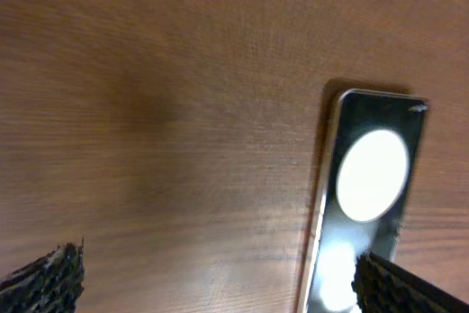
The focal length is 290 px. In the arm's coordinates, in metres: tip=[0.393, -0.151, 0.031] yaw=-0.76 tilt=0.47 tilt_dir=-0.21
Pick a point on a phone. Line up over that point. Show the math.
Phone: at (374, 125)
Going straight down, the gripper lands at: (182, 213)
Offset right in the picture ≈ 0.110 m
Offset up in the picture ≈ 0.040 m
Picture right, in the arm's axes = (cos(yaw), sin(yaw)) = (cos(-0.76), sin(-0.76)) = (0.725, -0.689)
Picture up, in the arm's axes = (-sin(yaw), cos(yaw)) = (0.689, 0.725)
Move = offset right · picture right + offset up · picture up = 0.110 · (0.725, -0.689) + 0.040 · (0.689, 0.725) = (0.107, -0.047) m
Target = tip + move = (0.393, -0.151) + (0.107, -0.047) = (0.500, -0.198) m
Distance to move = √(0.107² + (-0.047)²) = 0.117 m
Lined up before the move (within 0.02 m)? 0.117 ≥ 0.02, so no
